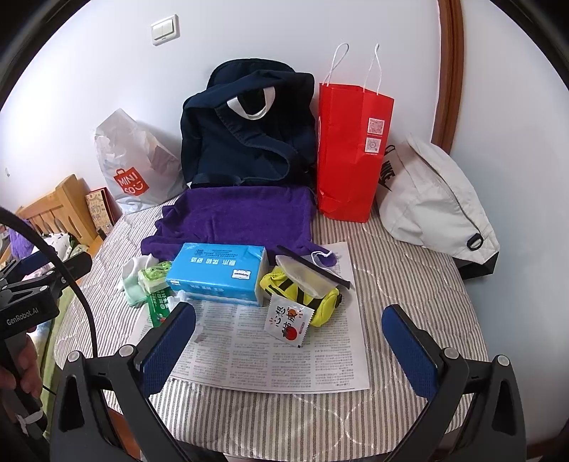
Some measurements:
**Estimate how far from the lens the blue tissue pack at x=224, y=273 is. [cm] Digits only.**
31.3

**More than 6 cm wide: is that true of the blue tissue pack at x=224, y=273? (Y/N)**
Y

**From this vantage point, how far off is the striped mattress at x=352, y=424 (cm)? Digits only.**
20.0

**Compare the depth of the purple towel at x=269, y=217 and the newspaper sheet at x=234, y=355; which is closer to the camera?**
newspaper sheet

